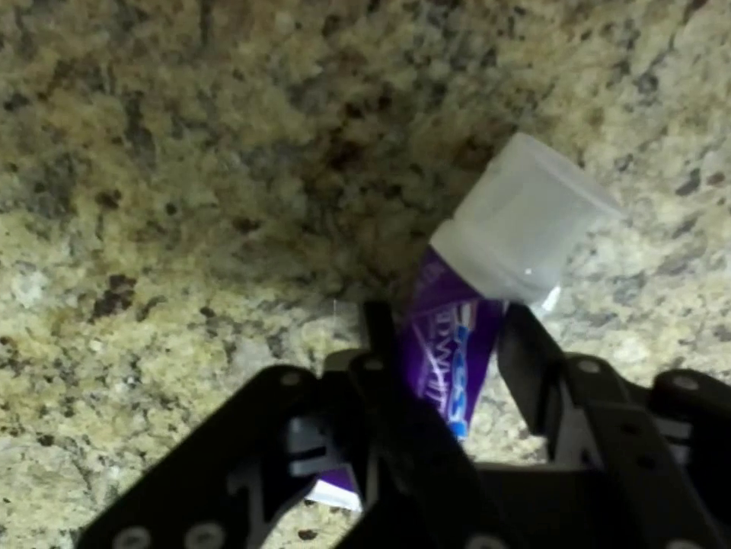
<question>Is the separation between the spot at pixel <308, 142> and the camera under 6 cm?</question>
<answer>No.</answer>
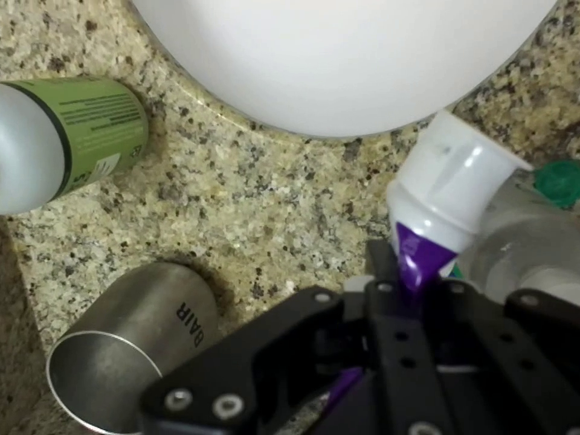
<question>Is the separation between the spot at pixel <191, 153> and the camera under 20 cm?</question>
<answer>No.</answer>
